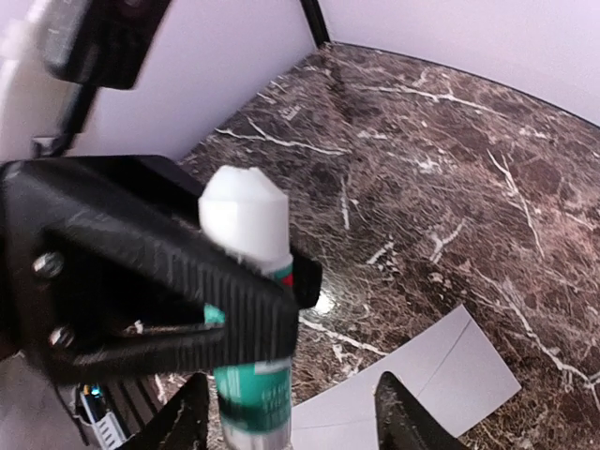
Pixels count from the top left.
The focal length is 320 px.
In standard pixel coordinates, does the envelope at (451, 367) have a larger x-coordinate than the small white cap at (245, 217)?
=> yes
Pushing the envelope in a straight line until it touches the small white cap at (245, 217): which way does the envelope travel in the camera's view, right or left?
=> left
